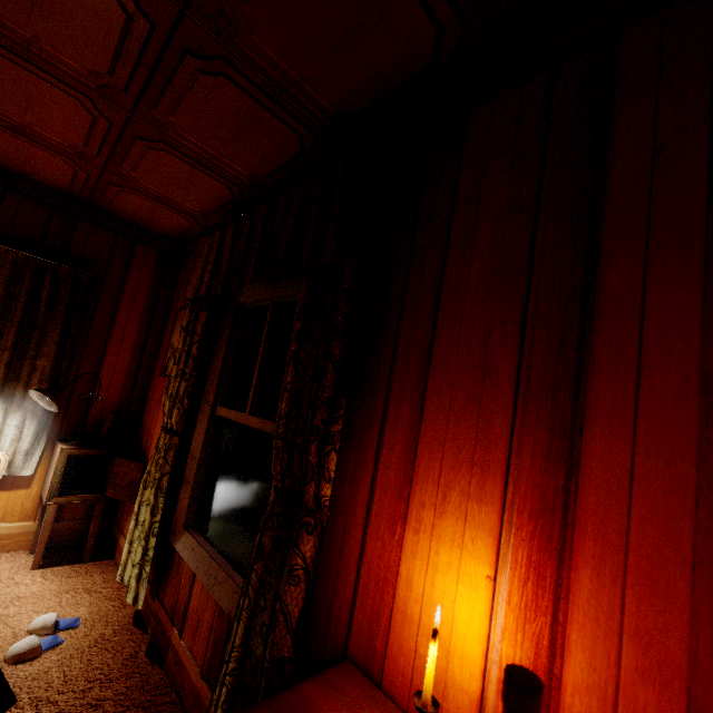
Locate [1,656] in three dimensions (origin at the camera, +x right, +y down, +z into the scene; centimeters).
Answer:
(-188, 159, 189)

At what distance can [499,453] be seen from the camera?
0.98 m

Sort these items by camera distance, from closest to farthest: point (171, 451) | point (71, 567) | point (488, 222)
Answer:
point (488, 222) < point (171, 451) < point (71, 567)

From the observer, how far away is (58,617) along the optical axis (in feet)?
7.34

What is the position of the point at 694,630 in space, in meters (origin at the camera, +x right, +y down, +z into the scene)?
(0.62, 0.50, 0.66)

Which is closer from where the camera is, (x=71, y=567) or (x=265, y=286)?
(x=265, y=286)

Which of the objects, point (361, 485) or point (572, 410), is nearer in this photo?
point (572, 410)

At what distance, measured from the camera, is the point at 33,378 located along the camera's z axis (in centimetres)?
281

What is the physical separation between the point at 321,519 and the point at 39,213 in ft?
11.4

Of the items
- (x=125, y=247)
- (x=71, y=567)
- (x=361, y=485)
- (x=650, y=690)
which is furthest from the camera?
(x=125, y=247)

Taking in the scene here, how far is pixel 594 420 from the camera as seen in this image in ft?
2.76

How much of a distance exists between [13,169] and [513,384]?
3837 mm

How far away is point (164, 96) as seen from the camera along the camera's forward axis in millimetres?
1733

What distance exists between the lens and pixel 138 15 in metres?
1.36

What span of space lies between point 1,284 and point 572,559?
383 cm

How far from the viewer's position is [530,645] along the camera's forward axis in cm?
83

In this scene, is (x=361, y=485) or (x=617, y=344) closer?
(x=617, y=344)

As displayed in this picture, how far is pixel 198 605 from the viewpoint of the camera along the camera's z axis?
1896mm

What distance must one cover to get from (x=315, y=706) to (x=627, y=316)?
1.27 m

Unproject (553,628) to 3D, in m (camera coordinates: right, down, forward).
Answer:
(0.44, 0.62, 0.81)

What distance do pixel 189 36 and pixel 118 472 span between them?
3.02 meters

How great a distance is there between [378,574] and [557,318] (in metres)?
0.96

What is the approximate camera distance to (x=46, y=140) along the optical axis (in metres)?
2.28
